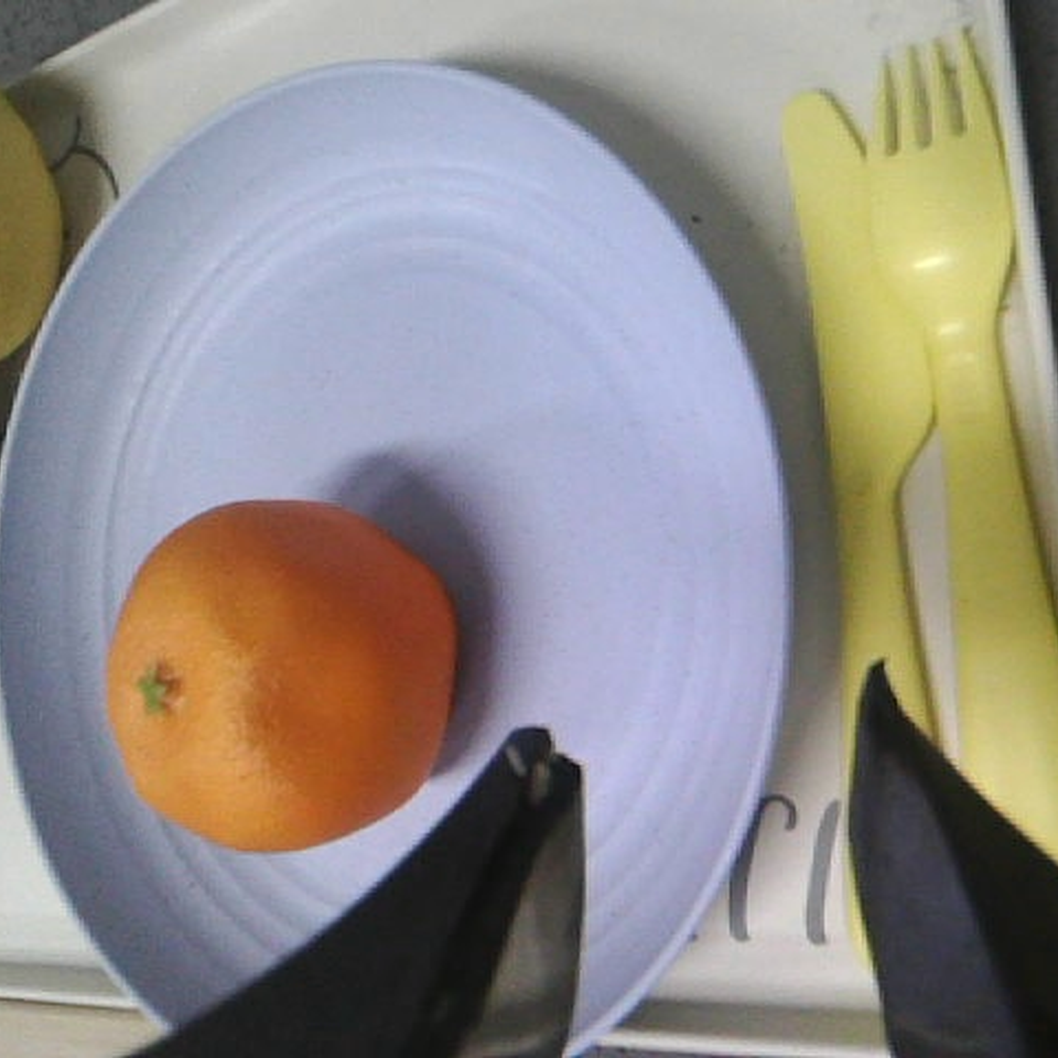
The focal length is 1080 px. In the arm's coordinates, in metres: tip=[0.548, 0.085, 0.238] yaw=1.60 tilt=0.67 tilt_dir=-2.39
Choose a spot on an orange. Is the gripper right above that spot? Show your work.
Orange: pixel (285, 644)
Going straight down, the gripper lands at: (954, 730)
Gap right in the picture: about -0.108 m
Gap up in the picture: about 0.018 m
Picture right, in the arm's axes = (cos(yaw), sin(yaw)) = (cos(1.60), sin(1.60)) = (-0.029, 1.000)
Picture up, in the arm's axes = (-sin(yaw), cos(yaw)) = (-1.000, -0.029)
Move = gap right * picture right + gap up * picture up = -0.108 * (-0.029, 1.000) + 0.018 * (-1.000, -0.029) = (-0.015, -0.109) m
New position = tip + move = (0.548, 0.085) + (-0.015, -0.109) = (0.533, -0.024) m
Length of the move = sqrt((-0.015)^2 + (-0.109)^2) = 0.110 m
Lined up (within 0.02 m)? 0.110 >= 0.02, so no
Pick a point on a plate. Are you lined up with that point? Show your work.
Plate: pixel (389, 296)
Going straight down, the gripper lands at: (954, 730)
Gap right in the picture: about -0.131 m
Gap up in the picture: about 0.103 m
Picture right, in the arm's axes = (cos(yaw), sin(yaw)) = (cos(1.60), sin(1.60)) = (-0.029, 1.000)
Picture up, in the arm's axes = (-sin(yaw), cos(yaw)) = (-1.000, -0.029)
Move = gap right * picture right + gap up * picture up = -0.131 * (-0.029, 1.000) + 0.103 * (-1.000, -0.029) = (-0.099, -0.134) m
New position = tip + move = (0.548, 0.085) + (-0.099, -0.134) = (0.449, -0.049) m
Length of the move = sqrt((-0.099)^2 + (-0.134)^2) = 0.167 m
Lined up (within 0.02 m)? 0.167 >= 0.02, so no
